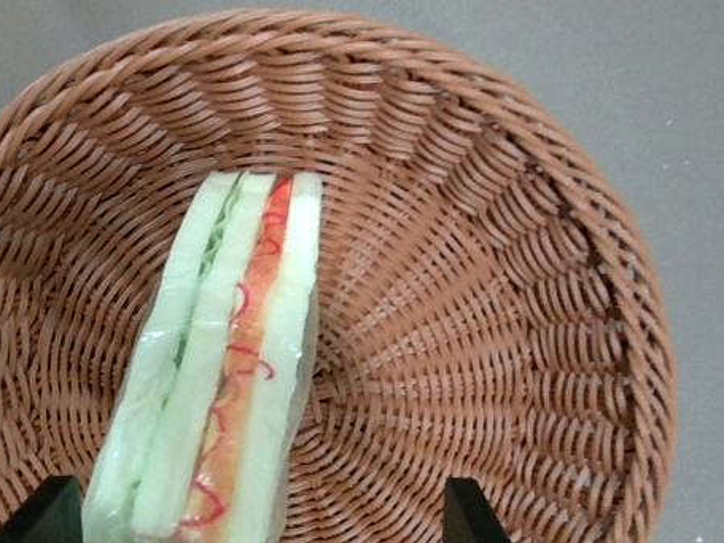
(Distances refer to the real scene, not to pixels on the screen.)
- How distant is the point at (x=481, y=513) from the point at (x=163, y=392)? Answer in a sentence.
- The distance is about 9.5 cm.
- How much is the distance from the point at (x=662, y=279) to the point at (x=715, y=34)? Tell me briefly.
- roughly 10.7 cm
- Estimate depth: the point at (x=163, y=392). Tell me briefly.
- Roughly 17.4 cm.
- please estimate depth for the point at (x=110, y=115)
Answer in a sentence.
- It's roughly 22.3 cm from the lens.
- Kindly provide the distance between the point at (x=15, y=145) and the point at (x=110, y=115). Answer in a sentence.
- It's about 3.5 cm.
